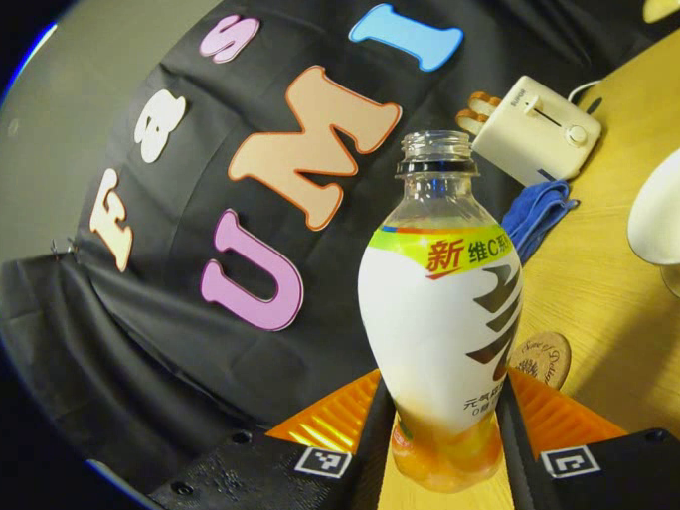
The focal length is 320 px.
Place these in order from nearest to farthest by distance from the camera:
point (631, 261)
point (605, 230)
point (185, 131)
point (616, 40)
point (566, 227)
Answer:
point (631, 261) < point (605, 230) < point (566, 227) < point (616, 40) < point (185, 131)

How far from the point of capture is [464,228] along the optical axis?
0.289 feet

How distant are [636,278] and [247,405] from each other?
90.0 cm

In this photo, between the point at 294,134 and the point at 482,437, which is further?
the point at 294,134

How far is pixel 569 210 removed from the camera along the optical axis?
0.999 feet

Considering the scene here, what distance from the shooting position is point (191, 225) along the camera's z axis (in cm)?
81.7

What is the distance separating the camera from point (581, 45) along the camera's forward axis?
1.570 ft

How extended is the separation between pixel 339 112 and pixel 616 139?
1.899 ft

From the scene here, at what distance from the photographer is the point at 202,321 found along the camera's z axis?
32.07 inches

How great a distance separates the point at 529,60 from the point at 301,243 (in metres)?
0.756

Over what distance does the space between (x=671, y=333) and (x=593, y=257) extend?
0.137 meters

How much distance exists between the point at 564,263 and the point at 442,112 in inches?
20.73

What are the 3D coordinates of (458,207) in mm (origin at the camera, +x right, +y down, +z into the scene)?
(37, -17, 93)

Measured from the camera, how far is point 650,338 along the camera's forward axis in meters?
0.107

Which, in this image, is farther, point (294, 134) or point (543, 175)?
point (294, 134)

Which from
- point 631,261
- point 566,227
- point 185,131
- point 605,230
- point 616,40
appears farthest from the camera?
point 185,131

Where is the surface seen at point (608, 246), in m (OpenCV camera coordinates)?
(0.220, -0.005, 0.195)

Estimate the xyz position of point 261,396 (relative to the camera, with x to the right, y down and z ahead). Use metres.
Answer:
(-0.238, 0.418, 0.766)

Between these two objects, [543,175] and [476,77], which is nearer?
[543,175]

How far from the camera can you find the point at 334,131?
681 millimetres

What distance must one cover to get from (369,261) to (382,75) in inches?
28.97

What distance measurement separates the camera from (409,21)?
0.608 metres

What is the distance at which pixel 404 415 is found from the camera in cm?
11.4
